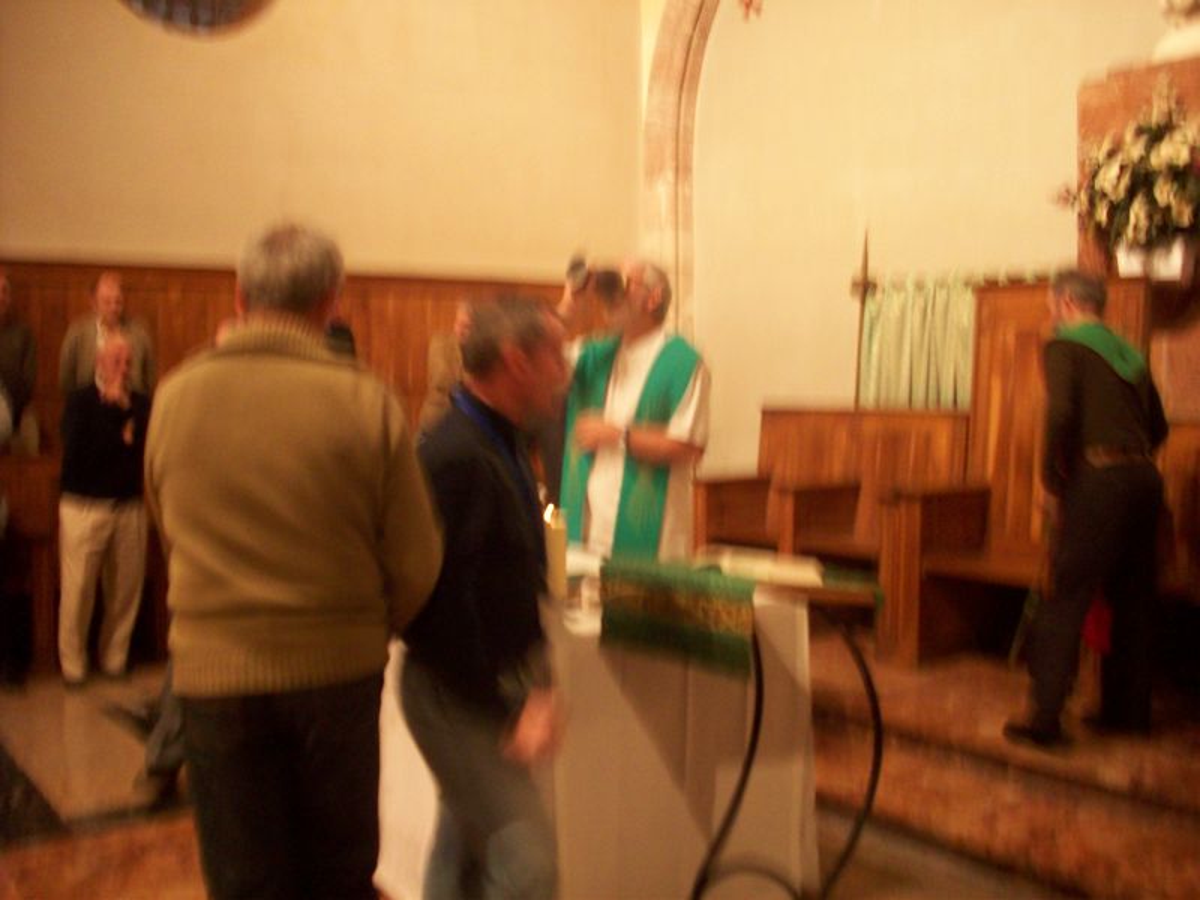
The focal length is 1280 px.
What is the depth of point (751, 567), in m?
3.170
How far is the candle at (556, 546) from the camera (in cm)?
330.0
